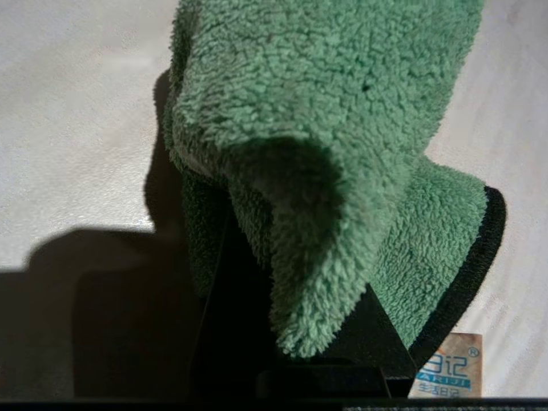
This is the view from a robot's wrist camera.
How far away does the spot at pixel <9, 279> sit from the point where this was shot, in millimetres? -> 103 millimetres
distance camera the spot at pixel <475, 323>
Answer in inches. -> 6.1 inches
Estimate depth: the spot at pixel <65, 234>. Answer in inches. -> 4.3 inches
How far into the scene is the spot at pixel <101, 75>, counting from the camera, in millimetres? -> 123 millimetres
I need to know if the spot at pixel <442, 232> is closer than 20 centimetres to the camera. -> Yes
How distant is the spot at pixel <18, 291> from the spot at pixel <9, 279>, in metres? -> 0.004 metres
